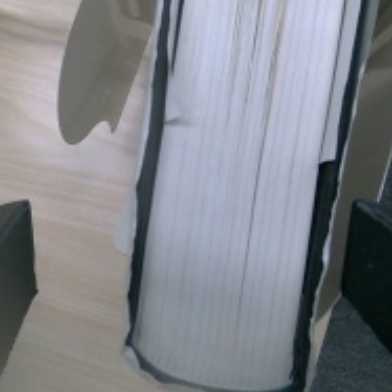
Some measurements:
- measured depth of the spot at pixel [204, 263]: 4.2 inches
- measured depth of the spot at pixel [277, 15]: 4.1 inches
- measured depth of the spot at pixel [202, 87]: 4.0 inches
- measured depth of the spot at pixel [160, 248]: 4.2 inches
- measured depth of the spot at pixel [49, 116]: 11.9 inches
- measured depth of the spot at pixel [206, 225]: 4.1 inches
